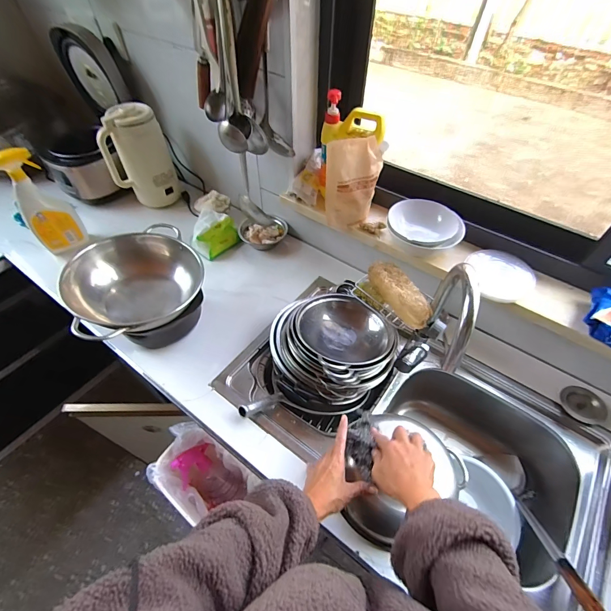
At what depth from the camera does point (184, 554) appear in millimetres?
296

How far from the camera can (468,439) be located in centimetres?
83.3

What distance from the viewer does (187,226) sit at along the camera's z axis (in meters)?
1.243

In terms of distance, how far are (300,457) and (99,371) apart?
4.435 feet

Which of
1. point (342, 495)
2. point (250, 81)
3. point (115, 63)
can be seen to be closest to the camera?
point (342, 495)

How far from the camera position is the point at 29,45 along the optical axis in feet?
4.847

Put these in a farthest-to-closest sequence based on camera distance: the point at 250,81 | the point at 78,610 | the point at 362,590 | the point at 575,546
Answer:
the point at 250,81, the point at 575,546, the point at 362,590, the point at 78,610

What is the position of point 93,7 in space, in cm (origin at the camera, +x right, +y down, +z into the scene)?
(-60.8, -84.6, 101.8)

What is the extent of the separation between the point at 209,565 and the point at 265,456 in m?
0.323

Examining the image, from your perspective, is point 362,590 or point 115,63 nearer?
point 362,590

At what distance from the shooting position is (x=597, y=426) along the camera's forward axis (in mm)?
676

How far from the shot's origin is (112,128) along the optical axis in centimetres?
97.9

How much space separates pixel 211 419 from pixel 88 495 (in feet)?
3.441

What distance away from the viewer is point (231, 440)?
2.102 ft

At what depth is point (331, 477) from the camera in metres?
0.497

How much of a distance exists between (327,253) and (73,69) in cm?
99.5

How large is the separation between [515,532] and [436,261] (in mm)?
609

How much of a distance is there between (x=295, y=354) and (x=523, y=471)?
0.625 metres

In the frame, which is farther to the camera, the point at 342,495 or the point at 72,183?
the point at 72,183

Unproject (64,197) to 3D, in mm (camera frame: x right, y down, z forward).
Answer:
(-838, -366, 1176)

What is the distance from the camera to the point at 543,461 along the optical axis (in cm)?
69.8

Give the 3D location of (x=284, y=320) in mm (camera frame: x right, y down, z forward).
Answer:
(-48, 39, 759)

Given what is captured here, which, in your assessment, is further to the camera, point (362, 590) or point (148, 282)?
point (148, 282)
